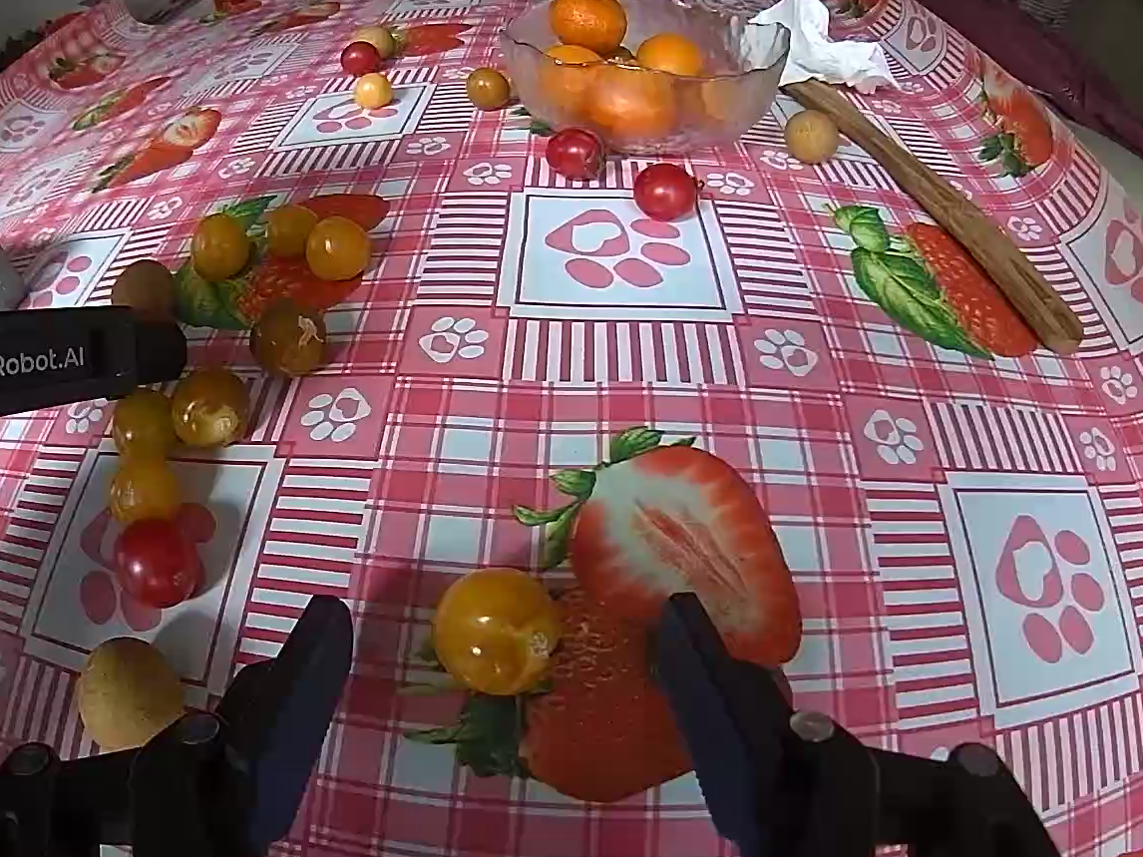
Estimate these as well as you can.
How far is the crumpled tissue at column 817, row 40 away from the longan at column 131, row 694?
(a) 0.275 m
(b) 0.398 m
b
I'm curious how wide the yellow tomato is.
(a) 0.040 m
(b) 0.024 m
b
From the camera, how far is the crumpled tissue?
(a) 0.348 m
(b) 0.247 m
b
Estimate the camera's range to the wooden stick.
(a) 0.079 m
(b) 0.050 m
(c) 0.124 m
(d) 0.194 m
d
